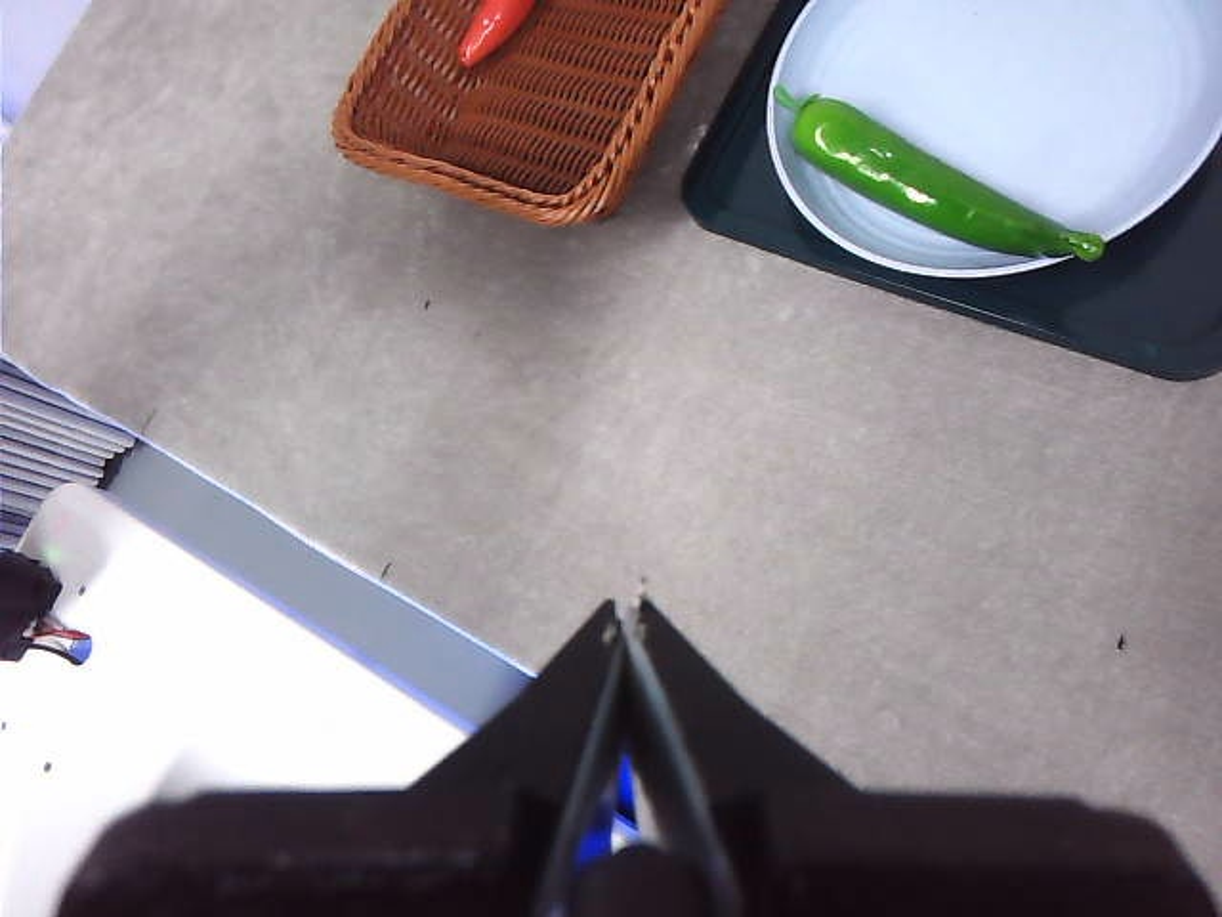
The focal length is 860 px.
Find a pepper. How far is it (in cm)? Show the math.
Pixel: (930, 176)
Edges: (795, 117), (1058, 257)
Size in the image = sqrt((1058 - 795)^2 + (257 - 117)^2) = 298 px
Real size: about 13.7 cm
Depth = focal length * real size / size in the image = 860 * 13.7 / 298 = 39.5 cm
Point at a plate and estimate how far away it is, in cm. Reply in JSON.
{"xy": [1146, 75], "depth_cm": 38.5}
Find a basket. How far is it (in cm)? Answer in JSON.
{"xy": [556, 115], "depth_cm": 49.2}
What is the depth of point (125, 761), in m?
0.489
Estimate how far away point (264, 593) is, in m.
0.491
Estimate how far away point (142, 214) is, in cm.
62.1
